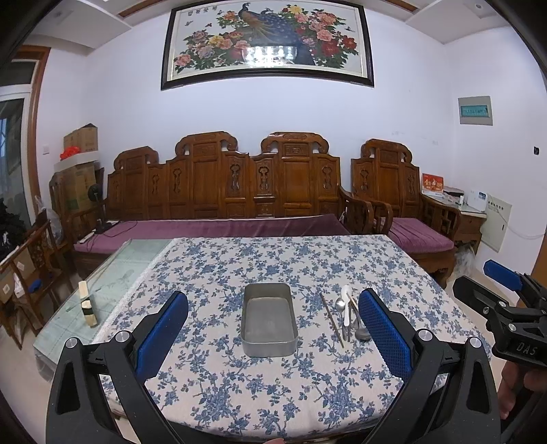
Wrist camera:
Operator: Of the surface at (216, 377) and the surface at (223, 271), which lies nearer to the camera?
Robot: the surface at (216, 377)
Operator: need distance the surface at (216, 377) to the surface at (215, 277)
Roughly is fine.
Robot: 38 cm
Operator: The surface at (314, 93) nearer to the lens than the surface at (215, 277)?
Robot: no
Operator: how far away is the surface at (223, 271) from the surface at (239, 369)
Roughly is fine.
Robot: 39 cm
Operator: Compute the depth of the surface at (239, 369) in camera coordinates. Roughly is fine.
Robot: 37 cm
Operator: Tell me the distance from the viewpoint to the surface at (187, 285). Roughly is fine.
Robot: 63 cm
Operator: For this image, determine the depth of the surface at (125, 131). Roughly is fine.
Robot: 143 cm
